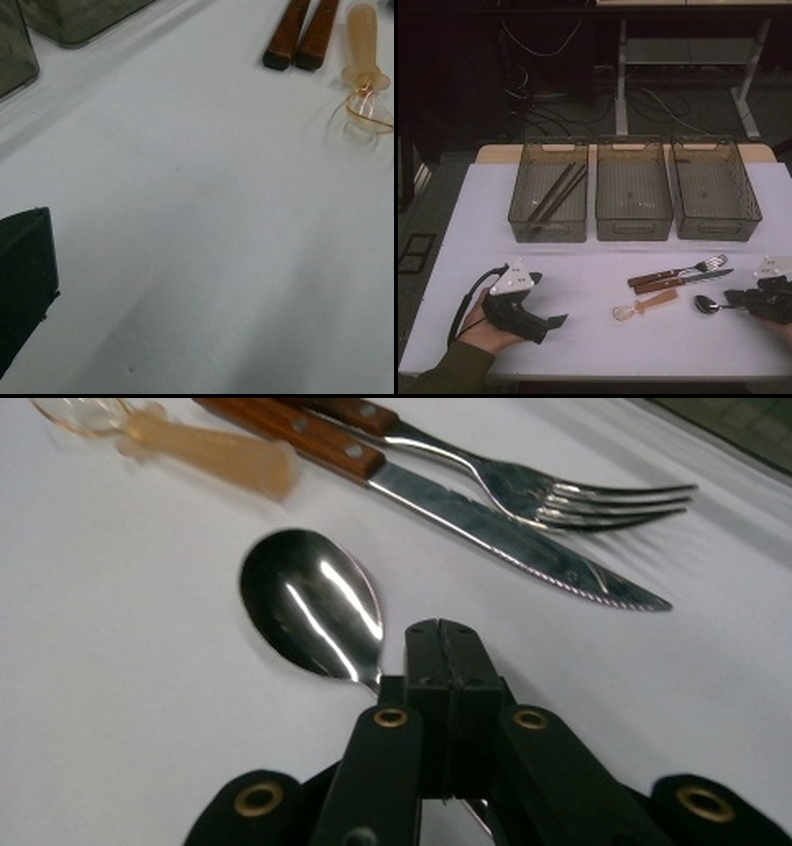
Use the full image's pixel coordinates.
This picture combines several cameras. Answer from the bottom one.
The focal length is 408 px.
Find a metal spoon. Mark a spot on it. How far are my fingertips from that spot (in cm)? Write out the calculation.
Where the fingertips would meet: pixel (428, 646), depth ≈ 11.2 cm
Metal spoon: pixel (312, 604), depth ≈ 11.9 cm
Ahead = object depth − fingertip depth = 11.9 − 11.2 = 0.7 cm
Right of the fingertips ≈ -3.3 cm
Down from the fingertips ≈ -1.2 cm
Distance = √(ahead² + right² + down²) = √(0.7² + (-3.3)² + (-1.2)²) = 3.6 cm
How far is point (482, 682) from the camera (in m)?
0.074
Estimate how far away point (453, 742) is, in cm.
7.5
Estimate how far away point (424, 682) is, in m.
0.076
